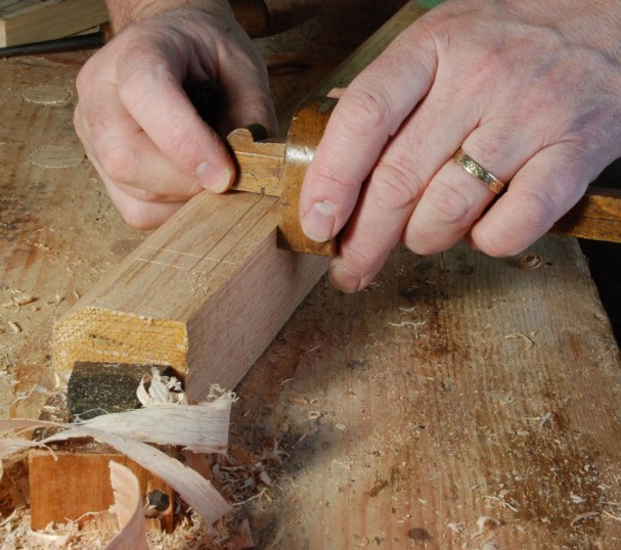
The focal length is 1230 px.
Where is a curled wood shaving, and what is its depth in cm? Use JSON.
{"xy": [127, 509], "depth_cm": 39.1}
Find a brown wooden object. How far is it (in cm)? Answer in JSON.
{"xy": [297, 171], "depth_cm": 46.8}
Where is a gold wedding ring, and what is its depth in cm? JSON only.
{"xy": [479, 172], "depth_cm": 45.6}
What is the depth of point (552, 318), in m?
0.517
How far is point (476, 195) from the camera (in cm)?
45.9
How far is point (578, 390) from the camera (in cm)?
47.6
